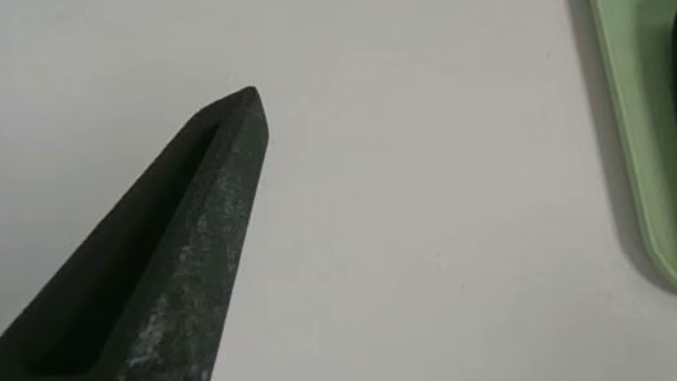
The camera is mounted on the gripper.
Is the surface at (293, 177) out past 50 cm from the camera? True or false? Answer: false
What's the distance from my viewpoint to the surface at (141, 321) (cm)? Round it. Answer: around 9 cm
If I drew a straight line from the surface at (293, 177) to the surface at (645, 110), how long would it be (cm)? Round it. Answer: around 15 cm
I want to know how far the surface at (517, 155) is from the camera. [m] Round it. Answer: around 0.34 m
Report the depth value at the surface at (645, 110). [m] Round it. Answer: around 0.34 m
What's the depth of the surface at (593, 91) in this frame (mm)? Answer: around 346 mm
